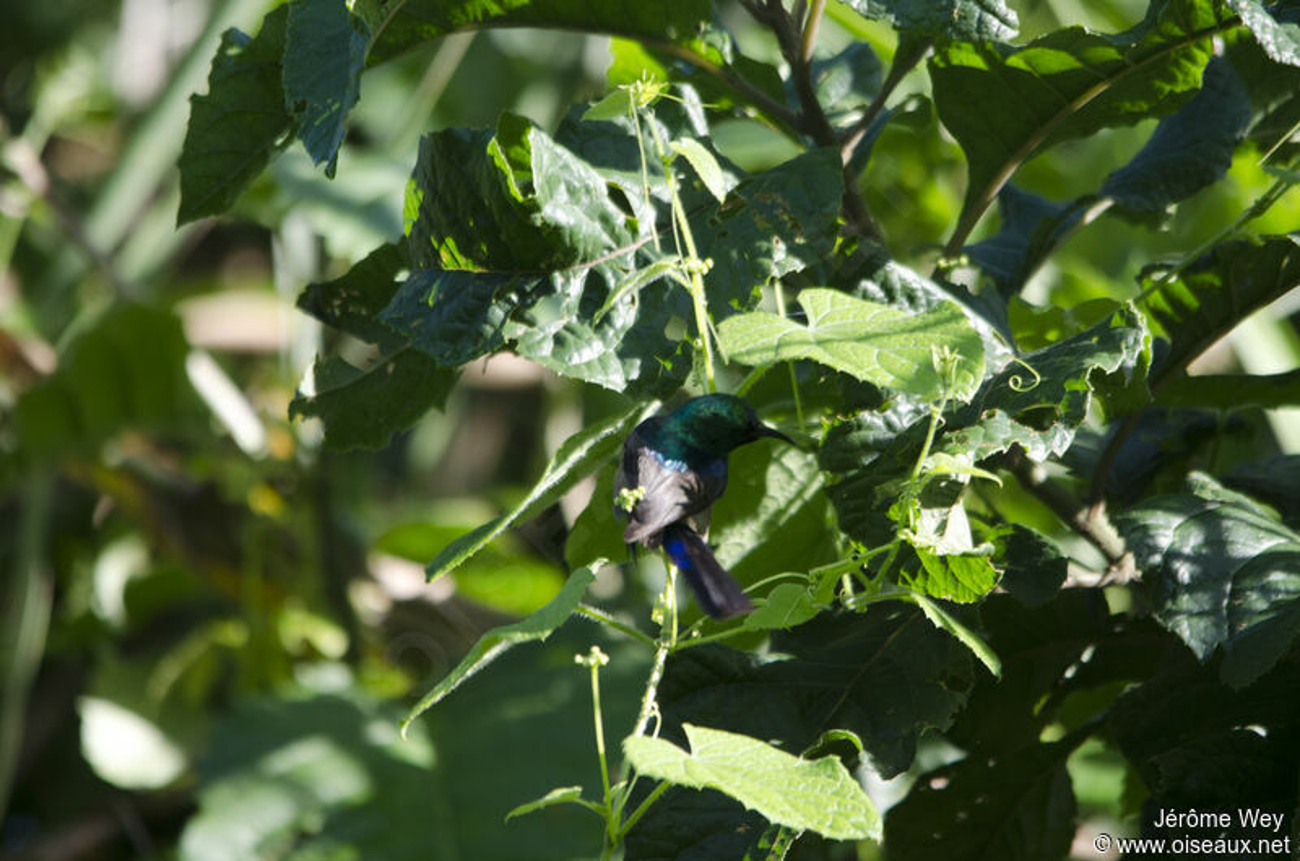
<question>For the log: distance between the green leaf at pixel (x=829, y=684) and the sunlit leaf at pixel (x=762, y=778), in centimeters? A rough figure will do. Format: JSON</question>
<answer>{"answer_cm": 11}</answer>
<question>What is the real-world size of the sunlit leaf at pixel (x=762, y=778) at its longest, in centimeters? A rough figure will do. Format: JSON</question>
<answer>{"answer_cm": 7}</answer>
<question>How wide is the green leaf at pixel (x=829, y=684), for grasping purposes, in centimeters? A rough figure will do. Format: JSON</question>
<answer>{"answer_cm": 6}</answer>
<question>Which sits closer to the camera, the sunlit leaf at pixel (x=762, y=778) or the green stem at pixel (x=689, y=255), in this frame? Format: JSON</question>
<answer>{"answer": "sunlit leaf"}</answer>
